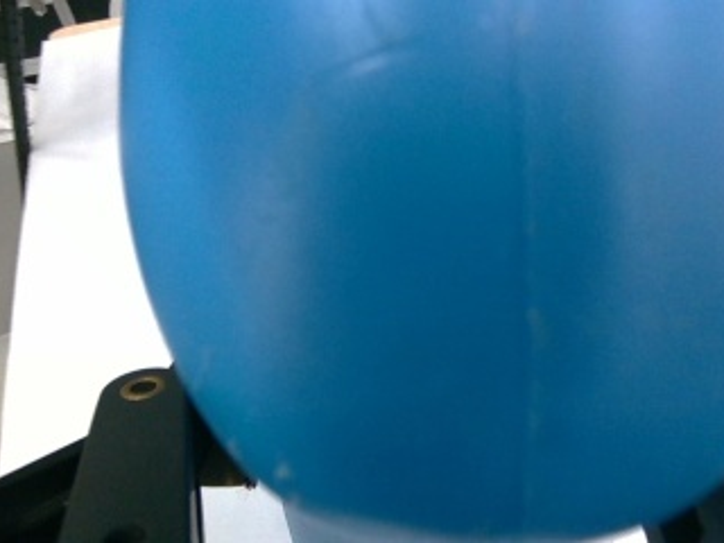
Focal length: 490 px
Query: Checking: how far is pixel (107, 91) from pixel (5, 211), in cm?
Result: 116.9 cm
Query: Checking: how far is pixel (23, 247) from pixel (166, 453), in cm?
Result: 29.7 cm
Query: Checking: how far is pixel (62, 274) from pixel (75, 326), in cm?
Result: 4.4 cm
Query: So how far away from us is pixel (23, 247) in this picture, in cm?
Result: 29.8 cm
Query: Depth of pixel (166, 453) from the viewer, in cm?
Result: 6.7 cm
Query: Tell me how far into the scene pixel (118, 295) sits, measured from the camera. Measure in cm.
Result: 27.0 cm
